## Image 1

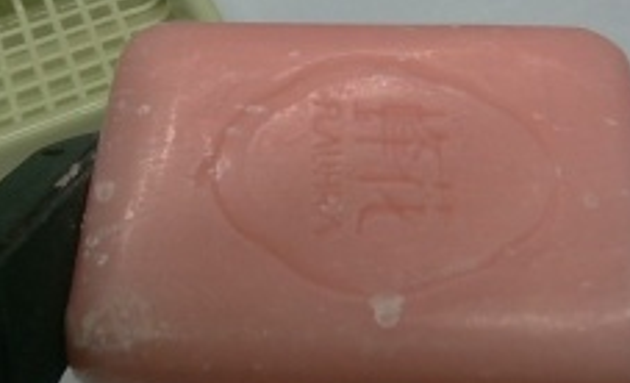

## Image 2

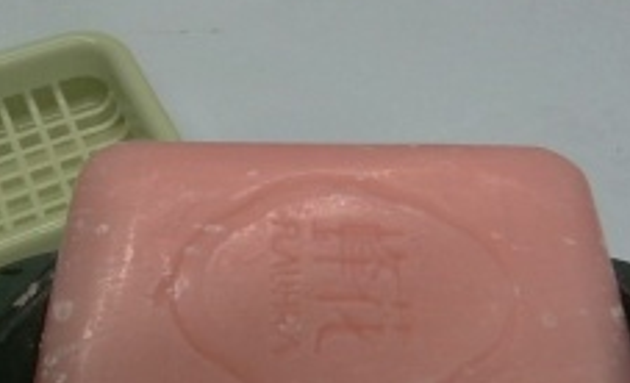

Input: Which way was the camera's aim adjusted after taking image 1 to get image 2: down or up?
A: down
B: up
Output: B: up
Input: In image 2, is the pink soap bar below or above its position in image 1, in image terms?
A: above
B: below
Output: B: below
